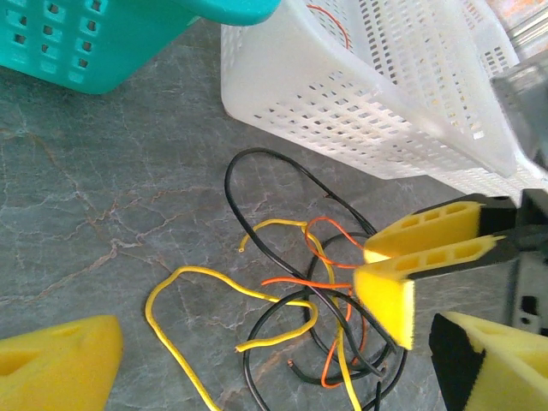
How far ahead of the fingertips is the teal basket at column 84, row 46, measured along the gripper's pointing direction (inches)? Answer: About 2.9 inches
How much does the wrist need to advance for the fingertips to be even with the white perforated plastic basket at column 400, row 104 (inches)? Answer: About 4.0 inches
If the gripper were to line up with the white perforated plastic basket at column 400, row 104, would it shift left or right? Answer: Right
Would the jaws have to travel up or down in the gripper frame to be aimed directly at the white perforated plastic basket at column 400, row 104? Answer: Up
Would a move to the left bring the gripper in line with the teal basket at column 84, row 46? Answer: Yep
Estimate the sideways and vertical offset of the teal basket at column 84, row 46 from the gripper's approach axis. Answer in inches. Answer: Left by 2.9 inches and up by 2.8 inches
